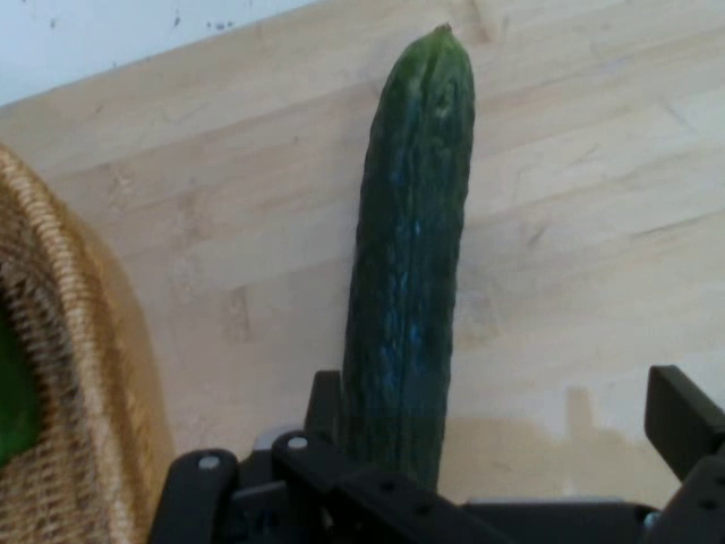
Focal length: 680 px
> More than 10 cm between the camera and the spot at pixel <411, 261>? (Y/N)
Y
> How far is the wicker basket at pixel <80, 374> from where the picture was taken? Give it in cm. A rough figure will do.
21
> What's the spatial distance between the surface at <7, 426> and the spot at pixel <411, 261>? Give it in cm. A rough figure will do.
16
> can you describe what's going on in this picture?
a long dark green cucumber lies on a pale wooden surface, with black gripper fingers at the bottom of the view. on the left is part of a woven basket with something green inside. a bit of white surface with dark specks shows in the top left corner.
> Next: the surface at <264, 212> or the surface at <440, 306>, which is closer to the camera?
surface at <440, 306>
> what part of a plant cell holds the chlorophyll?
the chloroplasts
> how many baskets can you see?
there's one basket.
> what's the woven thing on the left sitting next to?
a cucumber
